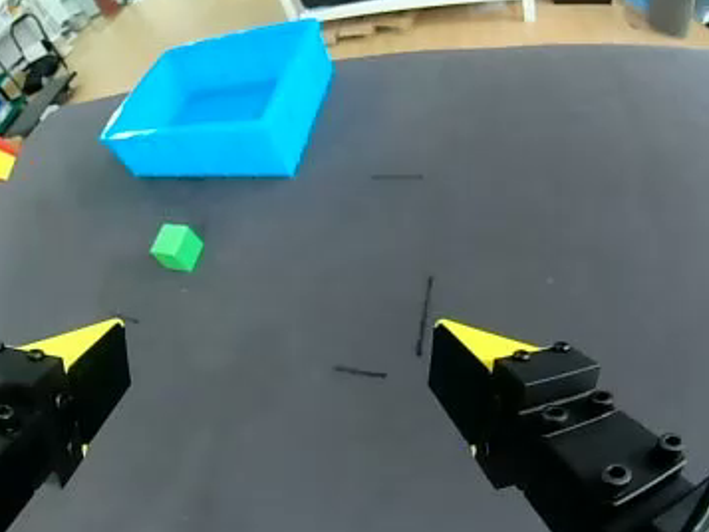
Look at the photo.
the green cube depth (m): 0.338
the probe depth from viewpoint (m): no probe visible
the blue box at pixel x=207, y=149 range from camera (m): 0.365
